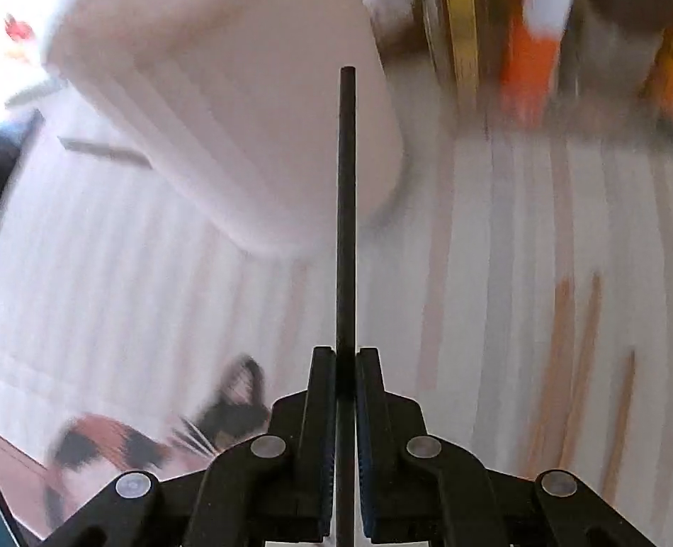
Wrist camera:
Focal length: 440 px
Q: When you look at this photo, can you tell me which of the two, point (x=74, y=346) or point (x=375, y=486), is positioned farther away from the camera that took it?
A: point (x=74, y=346)
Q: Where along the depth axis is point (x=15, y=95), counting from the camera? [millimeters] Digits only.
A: 474
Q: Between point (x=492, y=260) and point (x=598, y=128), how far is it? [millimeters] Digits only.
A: 138
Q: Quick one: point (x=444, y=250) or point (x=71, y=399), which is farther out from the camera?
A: point (x=71, y=399)
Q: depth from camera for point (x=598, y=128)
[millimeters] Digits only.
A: 284
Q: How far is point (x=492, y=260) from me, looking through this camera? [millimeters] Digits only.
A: 299
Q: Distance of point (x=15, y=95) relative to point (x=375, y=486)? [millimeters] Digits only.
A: 686
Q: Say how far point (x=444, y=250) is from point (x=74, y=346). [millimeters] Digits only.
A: 365
